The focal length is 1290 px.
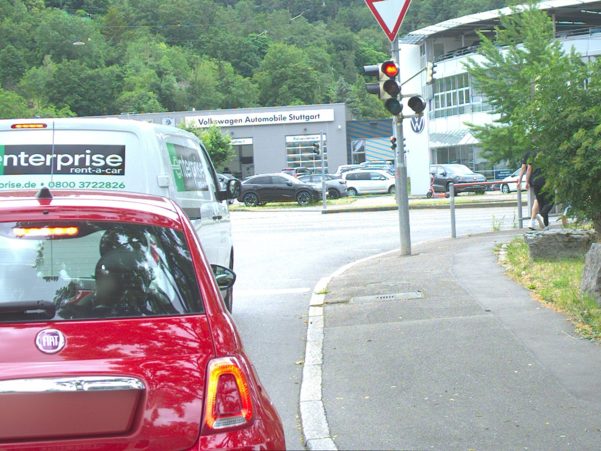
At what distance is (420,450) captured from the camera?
6839 millimetres

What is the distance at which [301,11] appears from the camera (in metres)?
37.1

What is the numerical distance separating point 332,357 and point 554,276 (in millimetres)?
5099

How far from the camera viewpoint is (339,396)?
8.57m

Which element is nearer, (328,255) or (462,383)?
(462,383)

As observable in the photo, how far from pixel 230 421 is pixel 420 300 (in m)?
9.25

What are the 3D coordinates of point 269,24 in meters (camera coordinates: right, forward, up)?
(-0.87, 36.77, 5.70)

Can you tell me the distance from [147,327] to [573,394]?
4571 millimetres

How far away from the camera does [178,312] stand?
434 centimetres

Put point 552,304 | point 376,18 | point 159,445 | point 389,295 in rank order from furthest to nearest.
point 376,18
point 389,295
point 552,304
point 159,445

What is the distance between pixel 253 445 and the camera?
4284mm

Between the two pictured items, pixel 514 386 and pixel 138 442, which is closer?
pixel 138 442

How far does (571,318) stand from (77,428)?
7.65 metres

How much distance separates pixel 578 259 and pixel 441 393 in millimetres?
7491

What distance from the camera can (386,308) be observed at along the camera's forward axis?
1292 cm

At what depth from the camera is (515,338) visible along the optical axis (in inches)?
410

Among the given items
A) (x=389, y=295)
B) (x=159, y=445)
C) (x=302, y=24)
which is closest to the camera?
(x=159, y=445)

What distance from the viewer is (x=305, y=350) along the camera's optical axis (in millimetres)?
11236

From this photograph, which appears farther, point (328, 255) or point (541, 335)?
point (328, 255)

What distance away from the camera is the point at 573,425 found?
728 cm

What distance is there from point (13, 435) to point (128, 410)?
0.36 m

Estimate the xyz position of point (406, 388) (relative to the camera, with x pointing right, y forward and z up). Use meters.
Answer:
(0.71, 8.64, -1.09)

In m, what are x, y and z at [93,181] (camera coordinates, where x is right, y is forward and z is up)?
(-1.46, 9.12, 0.31)
